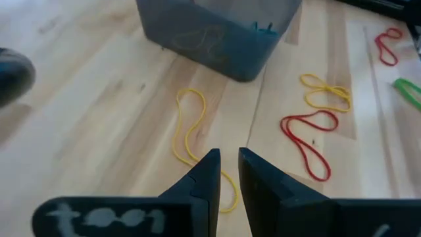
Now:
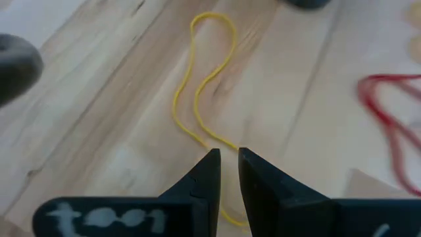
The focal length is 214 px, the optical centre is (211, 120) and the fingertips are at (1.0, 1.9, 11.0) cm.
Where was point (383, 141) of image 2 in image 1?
[298, 153]
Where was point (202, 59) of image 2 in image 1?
[186, 117]
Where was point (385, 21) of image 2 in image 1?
[289, 85]
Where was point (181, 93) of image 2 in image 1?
[176, 138]
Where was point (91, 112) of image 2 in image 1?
[122, 154]
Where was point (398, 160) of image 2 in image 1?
[307, 163]
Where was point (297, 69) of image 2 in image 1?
[243, 117]
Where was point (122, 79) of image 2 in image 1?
[138, 132]
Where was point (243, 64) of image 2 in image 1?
[211, 118]
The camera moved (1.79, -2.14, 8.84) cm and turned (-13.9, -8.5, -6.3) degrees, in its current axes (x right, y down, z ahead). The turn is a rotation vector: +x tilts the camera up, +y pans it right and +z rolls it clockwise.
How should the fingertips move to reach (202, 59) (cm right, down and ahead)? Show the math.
In image 1: (186, 117)
Lens distortion: small
Without the rotation = (186, 117) rotated by (13.9, 8.5, 6.3) degrees = (221, 63)
Shift in x = 221 - 202 = 19 px
Pixels from centre = 221 - 211 = 10 px
Depth = (focal length × move right - pixels from centre × move ahead) / shift = (214 × 1.79 - 10 × 8.84) / 19 = (383.06 - 88.4) / 19 = 294.66 / 19 = 15.5 cm
Right of the camera = (x - centre x) × depth / focal length = (202 - 211) × 15.5 / 214 = -0.7 cm
Down from the camera = (y - centre y) × depth / focal length = (59 - 120) × 15.5 / 214 = -4.4 cm
Offset = (right, down, depth) - fingertips = (-0.7, -4.4, 15.5) - (1.0, 1.9, 11.0) = (-1.7, -6.3, 4.5) cm
Between the fingers? no
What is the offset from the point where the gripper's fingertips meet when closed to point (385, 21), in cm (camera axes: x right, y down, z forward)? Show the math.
In image 1: (289, 85)
Lens distortion: small
Without the rotation = (289, 85) rotated by (13.9, 8.5, 6.3) degrees = (342, 36)
Shift in x = 342 - 385 = -43 px
Pixels from centre = 342 - 211 = 131 px
Depth = (focal length × move right - pixels from centre × move ahead) / shift = (214 × 1.79 - 131 × 8.84) / (-43) = (383.06 - 1158.04) / (-43) = -774.98 / (-43) = 18.0 cm
Right of the camera ≈ 14.8 cm
Down from the camera ≈ -8.5 cm
Offset = (right, down, depth) - fingertips = (14.8, -8.5, 18.0) - (1.0, 1.9, 11.0) = (13.8, -10.4, 7.0) cm
Between the fingers? no
